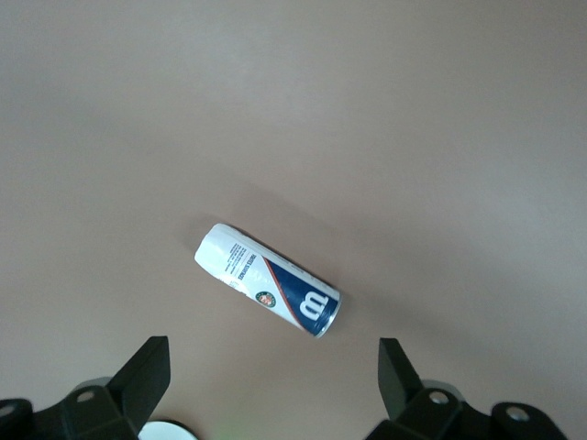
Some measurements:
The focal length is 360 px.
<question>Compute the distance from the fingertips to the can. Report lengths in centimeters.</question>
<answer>32.3cm.</answer>
